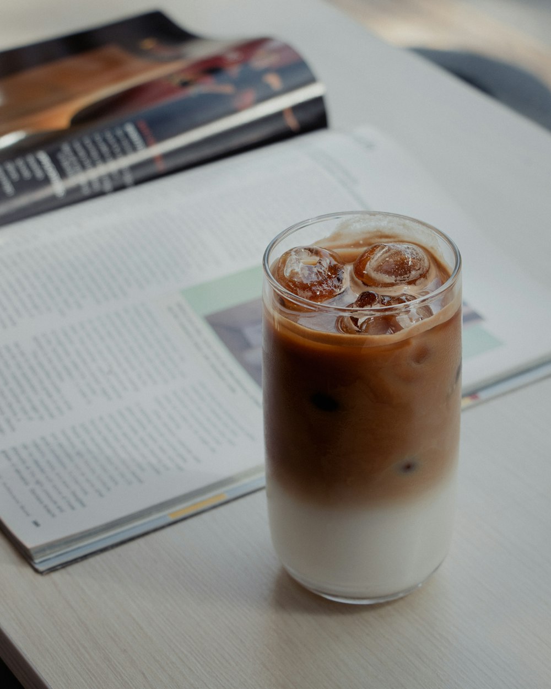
Which of the two, the ice cube at pixel (383, 318) or the glass base at pixel (358, 598), is bigger when measured along its longest axis?
(A) the ice cube (B) the glass base
-> (B)
Could you tell me the width of the iced coffee drink at pixel (362, 402)?
(A) 10.3 in (B) 19.8 in (C) 2.8 in (D) 5.4 in
-> (C)
Work out how long the glass rim at pixel (350, 308) is.
(A) 2.8 in (B) 1.4 in (C) 0.7 in (D) 5.3 in
-> (A)
